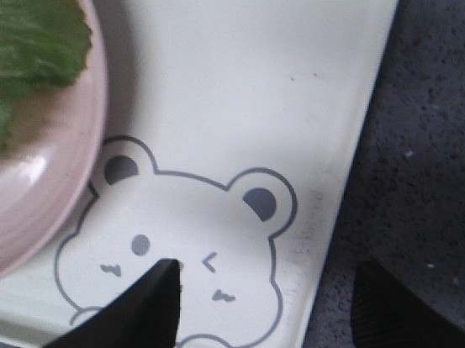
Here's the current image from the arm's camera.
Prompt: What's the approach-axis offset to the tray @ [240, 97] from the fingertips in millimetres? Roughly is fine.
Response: 92

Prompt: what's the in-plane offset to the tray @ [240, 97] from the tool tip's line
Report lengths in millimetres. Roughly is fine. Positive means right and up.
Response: [-12, 41]

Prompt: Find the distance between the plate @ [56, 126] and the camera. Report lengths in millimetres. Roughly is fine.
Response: 194

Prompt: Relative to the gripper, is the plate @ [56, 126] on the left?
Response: Yes

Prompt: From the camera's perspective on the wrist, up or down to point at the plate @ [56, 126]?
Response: up

